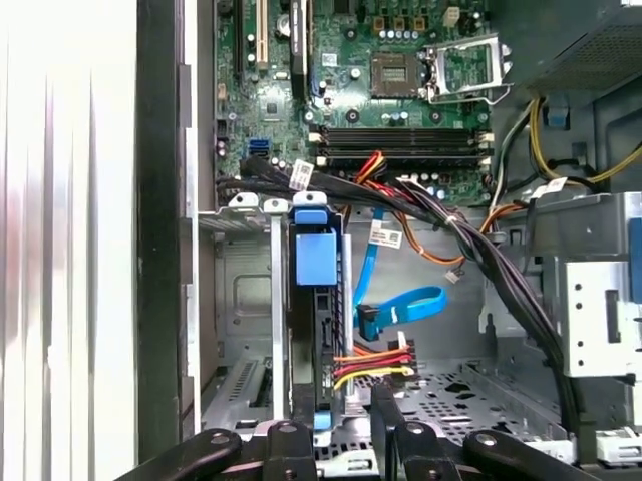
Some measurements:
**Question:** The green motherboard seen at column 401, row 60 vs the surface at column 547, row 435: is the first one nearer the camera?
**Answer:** no

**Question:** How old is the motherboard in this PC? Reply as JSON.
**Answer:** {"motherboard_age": null, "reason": "can't tell from the photo"}

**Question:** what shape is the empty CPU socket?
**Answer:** Roughly square

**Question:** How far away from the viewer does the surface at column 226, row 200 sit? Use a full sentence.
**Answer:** Seen from the camera, the surface at column 226, row 200 lies at a depth of 338 mm.

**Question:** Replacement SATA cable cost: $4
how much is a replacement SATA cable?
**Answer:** A replacement SATA cable costs $4.

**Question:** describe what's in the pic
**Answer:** An open desktop computer case seen from above, with a green circuit board, bundled cables, a blue flat cable and metal brackets, and black gripper parts along the bottom edge.

